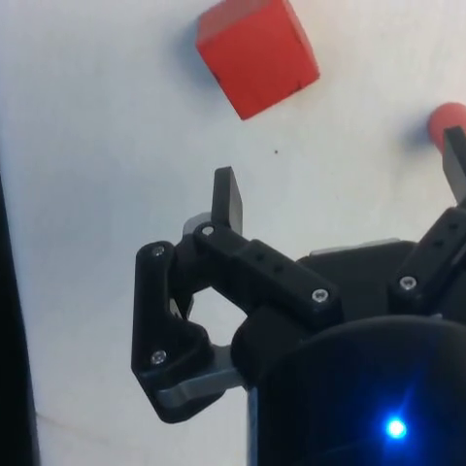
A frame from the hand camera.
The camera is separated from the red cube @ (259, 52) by 29.8 cm.
